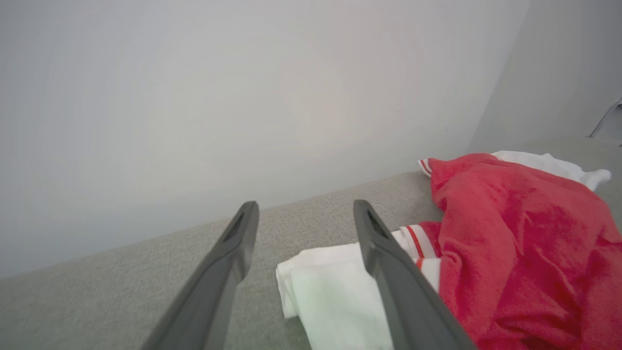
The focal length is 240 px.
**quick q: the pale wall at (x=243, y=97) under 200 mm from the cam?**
Nope

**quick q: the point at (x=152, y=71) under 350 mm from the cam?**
Yep

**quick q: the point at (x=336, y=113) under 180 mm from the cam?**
Nope

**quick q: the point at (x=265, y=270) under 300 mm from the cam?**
Yep

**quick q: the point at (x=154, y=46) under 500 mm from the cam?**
Yep

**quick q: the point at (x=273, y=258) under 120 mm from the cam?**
Nope

